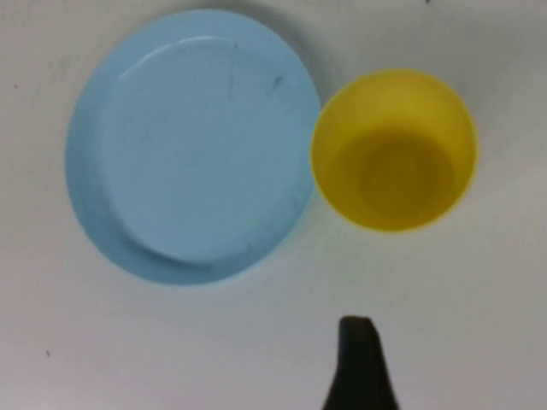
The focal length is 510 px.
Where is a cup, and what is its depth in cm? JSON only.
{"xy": [394, 145], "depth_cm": 32.0}
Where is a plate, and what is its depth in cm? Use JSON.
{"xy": [189, 175], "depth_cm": 36.1}
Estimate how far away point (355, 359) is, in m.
0.092
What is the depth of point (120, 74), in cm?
38.4
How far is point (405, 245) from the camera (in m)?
0.316
